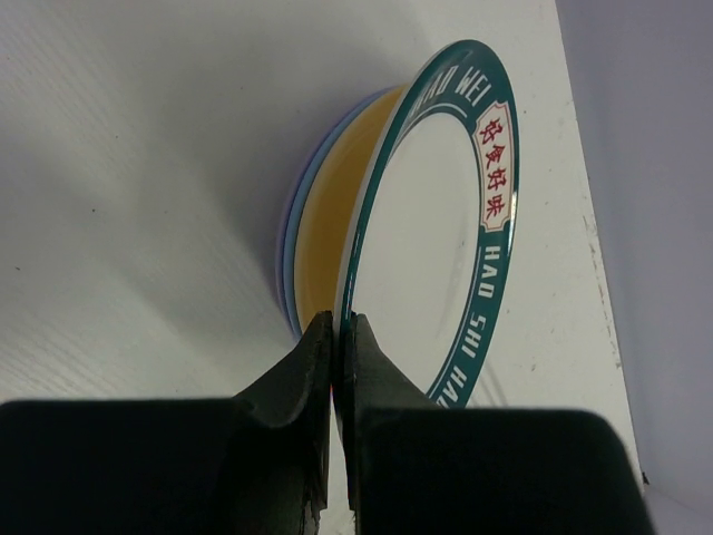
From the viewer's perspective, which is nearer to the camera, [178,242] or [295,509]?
[295,509]

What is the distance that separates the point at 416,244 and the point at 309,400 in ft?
0.57

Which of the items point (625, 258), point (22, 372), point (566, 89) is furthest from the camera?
point (625, 258)

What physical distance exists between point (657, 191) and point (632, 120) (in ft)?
0.27

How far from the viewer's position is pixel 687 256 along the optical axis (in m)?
0.47

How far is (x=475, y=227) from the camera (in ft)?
0.89

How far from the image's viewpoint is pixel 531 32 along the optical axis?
346 mm

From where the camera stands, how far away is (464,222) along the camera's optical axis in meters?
0.27

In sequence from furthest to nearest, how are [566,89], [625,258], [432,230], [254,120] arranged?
[625,258] → [566,89] → [432,230] → [254,120]

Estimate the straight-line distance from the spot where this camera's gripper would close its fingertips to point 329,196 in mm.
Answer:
67

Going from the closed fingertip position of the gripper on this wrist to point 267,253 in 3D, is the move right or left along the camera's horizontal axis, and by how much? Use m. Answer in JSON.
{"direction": "left", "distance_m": 0.046}

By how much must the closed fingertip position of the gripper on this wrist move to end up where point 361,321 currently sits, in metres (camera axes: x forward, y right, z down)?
(-0.015, 0.007, -0.009)

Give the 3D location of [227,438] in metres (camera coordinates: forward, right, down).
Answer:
(0.040, -0.013, 0.015)

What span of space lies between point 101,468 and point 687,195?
52.6cm

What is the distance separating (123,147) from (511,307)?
34.6cm

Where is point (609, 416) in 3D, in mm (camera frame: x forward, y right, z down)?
(647, 370, 218)

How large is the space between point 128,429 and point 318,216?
0.16m

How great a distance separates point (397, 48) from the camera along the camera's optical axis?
270 millimetres

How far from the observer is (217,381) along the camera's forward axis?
24.5 centimetres

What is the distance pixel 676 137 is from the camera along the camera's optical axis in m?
0.39

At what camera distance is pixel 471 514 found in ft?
0.10

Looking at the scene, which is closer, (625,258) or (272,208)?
(272,208)

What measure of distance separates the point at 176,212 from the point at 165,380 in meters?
0.09

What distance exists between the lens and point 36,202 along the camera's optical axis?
0.583 ft

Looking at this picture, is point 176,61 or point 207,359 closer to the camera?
point 176,61

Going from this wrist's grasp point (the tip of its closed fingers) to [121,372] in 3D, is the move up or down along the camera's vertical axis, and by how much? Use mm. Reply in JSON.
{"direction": "down", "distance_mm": 26}

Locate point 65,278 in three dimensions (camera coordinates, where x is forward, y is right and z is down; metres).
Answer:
(0.189, -0.132, 0.003)
